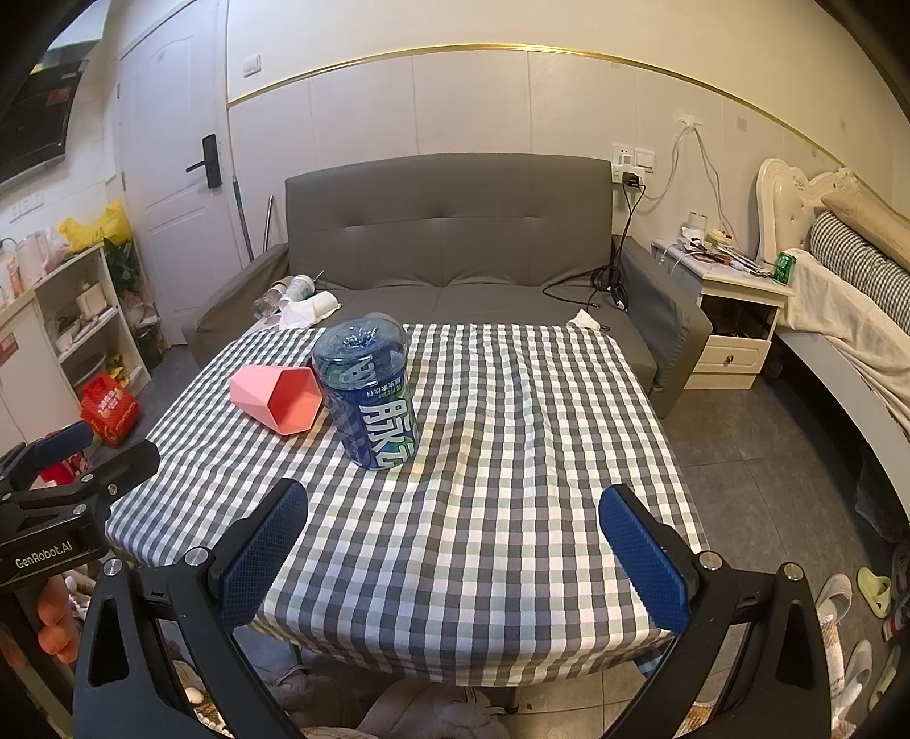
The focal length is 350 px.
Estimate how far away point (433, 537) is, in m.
0.22
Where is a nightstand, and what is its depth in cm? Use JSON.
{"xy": [734, 307], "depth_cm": 108.1}
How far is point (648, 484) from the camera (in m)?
0.25
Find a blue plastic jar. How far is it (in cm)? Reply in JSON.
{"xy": [368, 393], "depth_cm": 23.2}
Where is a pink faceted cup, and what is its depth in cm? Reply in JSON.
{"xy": [277, 398], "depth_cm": 28.4}
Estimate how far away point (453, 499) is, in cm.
25.2
